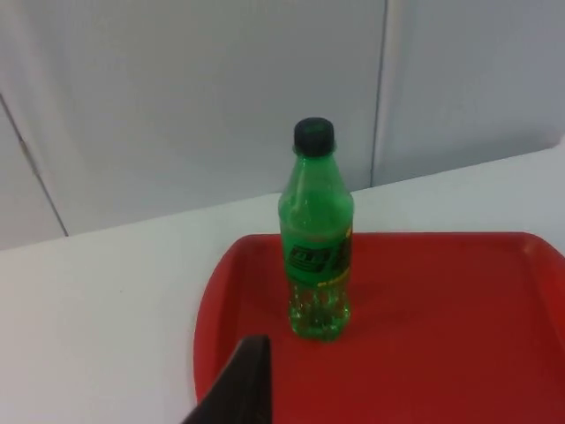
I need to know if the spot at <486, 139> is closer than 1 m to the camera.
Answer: Yes.
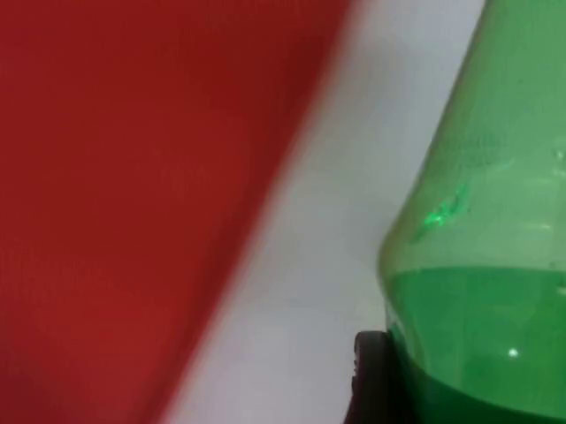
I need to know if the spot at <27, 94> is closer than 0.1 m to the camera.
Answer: No.
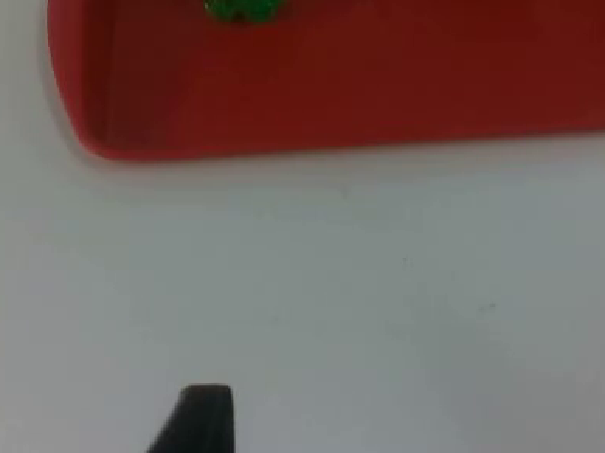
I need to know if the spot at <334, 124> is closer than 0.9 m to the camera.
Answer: Yes.
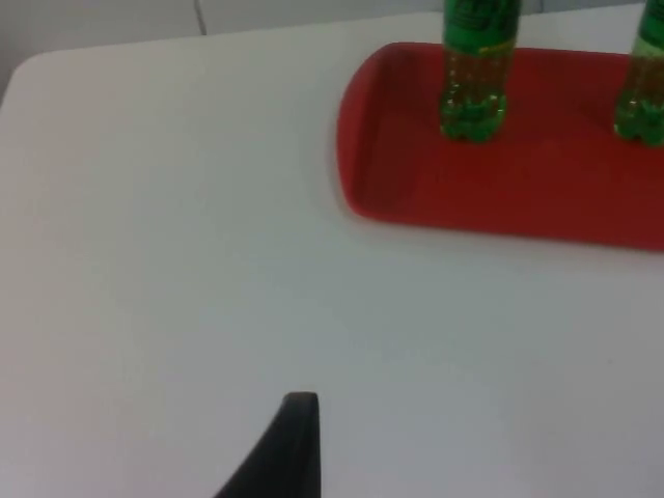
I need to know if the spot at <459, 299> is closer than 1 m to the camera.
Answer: Yes.
